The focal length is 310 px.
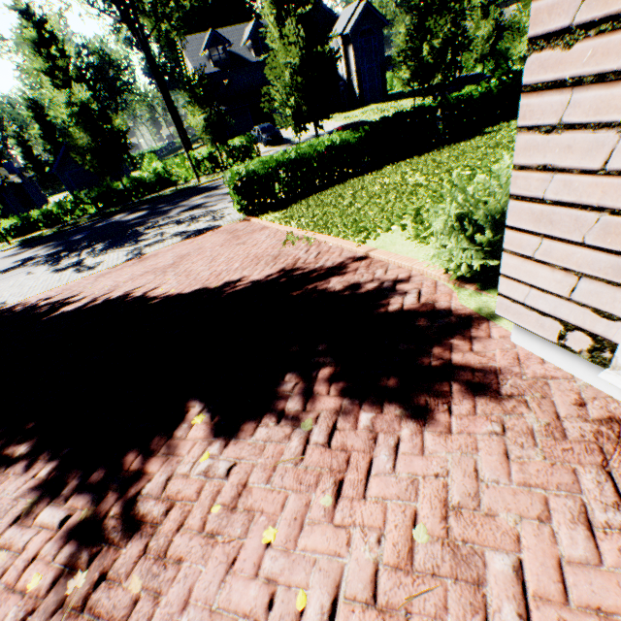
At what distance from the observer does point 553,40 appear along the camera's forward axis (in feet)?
4.93

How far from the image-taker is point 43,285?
11445 mm

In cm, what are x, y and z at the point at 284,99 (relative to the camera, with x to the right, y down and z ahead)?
(-112, -920, 1354)

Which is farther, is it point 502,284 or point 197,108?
point 197,108

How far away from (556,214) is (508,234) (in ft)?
1.10

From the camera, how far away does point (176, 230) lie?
13242 millimetres

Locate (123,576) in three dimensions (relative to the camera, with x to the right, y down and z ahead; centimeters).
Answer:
(-117, 167, 194)

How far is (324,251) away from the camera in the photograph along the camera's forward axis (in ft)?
19.3

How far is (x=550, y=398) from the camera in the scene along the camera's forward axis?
2188 mm

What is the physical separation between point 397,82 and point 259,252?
53.8 m

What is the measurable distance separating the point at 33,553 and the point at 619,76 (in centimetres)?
442

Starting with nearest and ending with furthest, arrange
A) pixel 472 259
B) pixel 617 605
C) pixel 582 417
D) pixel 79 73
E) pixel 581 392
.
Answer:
1. pixel 617 605
2. pixel 582 417
3. pixel 581 392
4. pixel 472 259
5. pixel 79 73

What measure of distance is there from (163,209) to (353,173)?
38.0 feet

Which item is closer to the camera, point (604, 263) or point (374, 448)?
point (604, 263)

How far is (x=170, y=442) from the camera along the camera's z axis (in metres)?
2.75

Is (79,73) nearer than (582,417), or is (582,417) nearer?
(582,417)

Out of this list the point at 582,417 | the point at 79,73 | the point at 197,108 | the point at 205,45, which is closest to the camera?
the point at 582,417

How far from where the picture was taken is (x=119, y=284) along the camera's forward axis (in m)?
8.52

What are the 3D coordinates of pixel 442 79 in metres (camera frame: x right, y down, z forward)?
(6.36, -11.10, 14.90)

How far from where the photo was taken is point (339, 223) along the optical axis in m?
7.16

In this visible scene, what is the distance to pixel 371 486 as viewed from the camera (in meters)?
2.01

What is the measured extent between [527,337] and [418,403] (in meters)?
1.03

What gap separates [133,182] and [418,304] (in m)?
27.1
